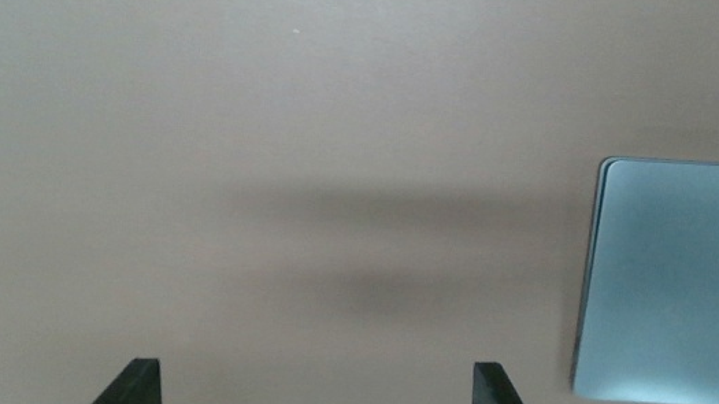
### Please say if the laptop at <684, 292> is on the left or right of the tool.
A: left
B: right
B

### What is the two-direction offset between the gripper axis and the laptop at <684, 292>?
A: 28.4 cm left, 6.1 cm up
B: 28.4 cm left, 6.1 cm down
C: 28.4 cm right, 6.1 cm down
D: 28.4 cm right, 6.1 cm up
C

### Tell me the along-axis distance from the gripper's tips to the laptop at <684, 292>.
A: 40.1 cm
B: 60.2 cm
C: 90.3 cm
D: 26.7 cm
D

